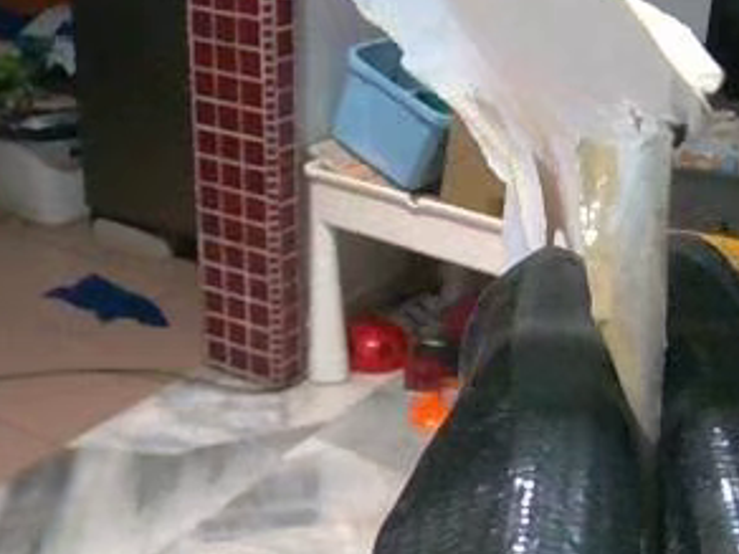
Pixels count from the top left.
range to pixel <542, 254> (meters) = 0.080
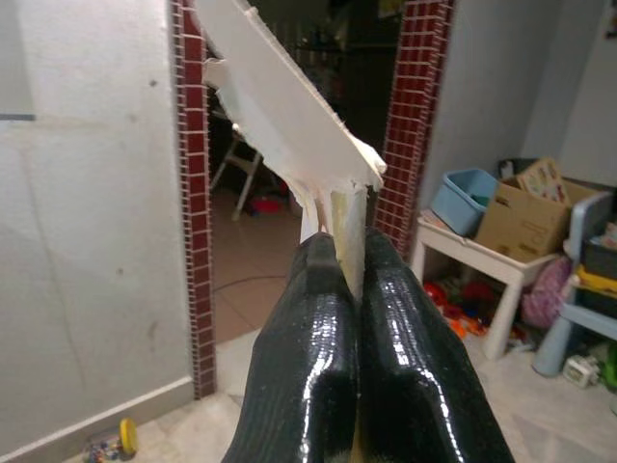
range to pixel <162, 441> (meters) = 1.030
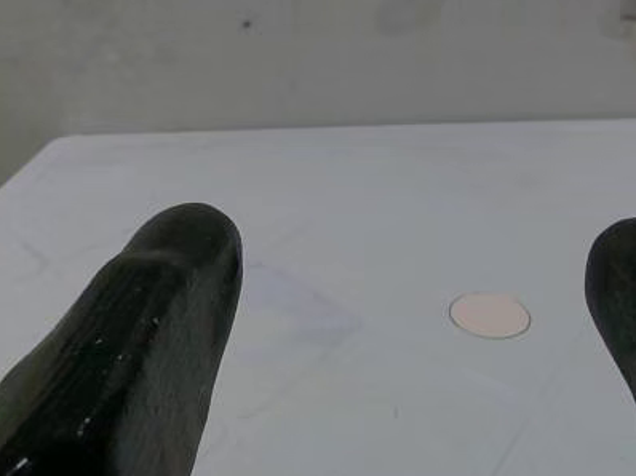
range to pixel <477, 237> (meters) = 0.500
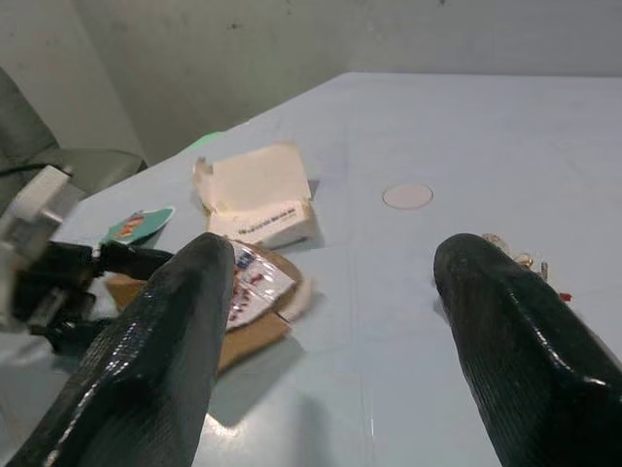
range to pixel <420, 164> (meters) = 0.441
